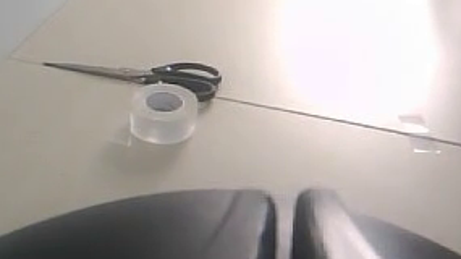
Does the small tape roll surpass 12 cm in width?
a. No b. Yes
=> a. No
